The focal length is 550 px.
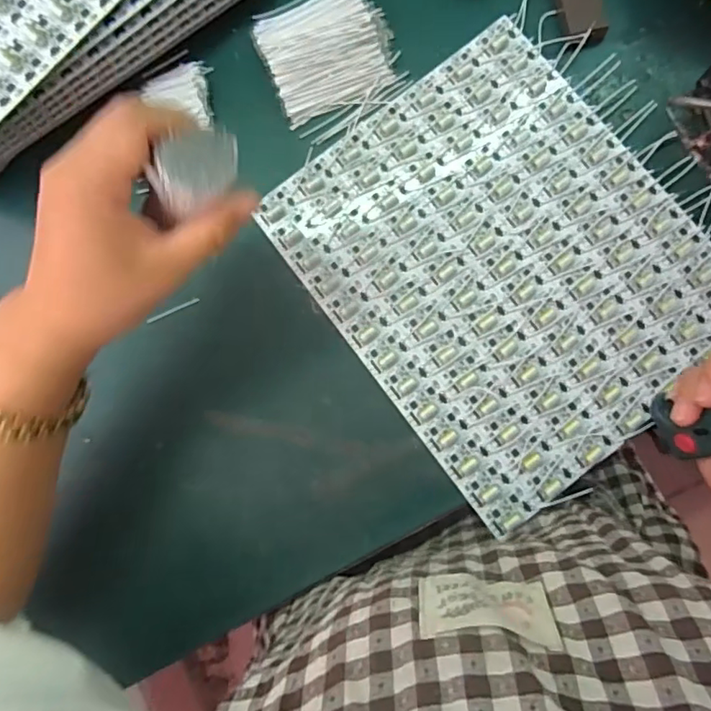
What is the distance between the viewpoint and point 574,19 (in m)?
0.365

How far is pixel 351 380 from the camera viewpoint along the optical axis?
39.3cm

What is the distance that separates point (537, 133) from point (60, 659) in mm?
421

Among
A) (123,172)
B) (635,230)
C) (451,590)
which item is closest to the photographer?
(123,172)

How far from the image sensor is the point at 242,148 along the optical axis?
16.13 inches

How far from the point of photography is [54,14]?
1.144ft

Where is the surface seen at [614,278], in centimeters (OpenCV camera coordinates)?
(18.2, -5.4, 36.7)

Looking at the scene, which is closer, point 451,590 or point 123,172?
point 123,172

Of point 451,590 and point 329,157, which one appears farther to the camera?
point 329,157

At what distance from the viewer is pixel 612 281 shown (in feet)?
1.205

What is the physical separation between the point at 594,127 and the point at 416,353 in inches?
8.25

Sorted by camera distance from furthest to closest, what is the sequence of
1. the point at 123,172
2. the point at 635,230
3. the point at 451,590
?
1. the point at 635,230
2. the point at 451,590
3. the point at 123,172

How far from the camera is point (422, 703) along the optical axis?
0.220 metres

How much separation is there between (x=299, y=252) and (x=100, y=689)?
10.68 inches

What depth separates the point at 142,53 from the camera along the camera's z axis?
0.390 m

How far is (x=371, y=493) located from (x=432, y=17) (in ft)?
1.192

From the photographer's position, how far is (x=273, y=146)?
406 mm

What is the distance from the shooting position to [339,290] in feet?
1.291

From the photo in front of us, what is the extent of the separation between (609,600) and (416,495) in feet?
0.520

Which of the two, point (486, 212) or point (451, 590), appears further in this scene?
point (486, 212)

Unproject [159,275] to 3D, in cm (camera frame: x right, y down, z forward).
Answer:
(-9.1, -3.9, 26.6)

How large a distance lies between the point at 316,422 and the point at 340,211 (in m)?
0.151

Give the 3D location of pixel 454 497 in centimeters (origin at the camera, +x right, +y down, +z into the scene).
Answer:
(6.8, 9.4, 38.3)
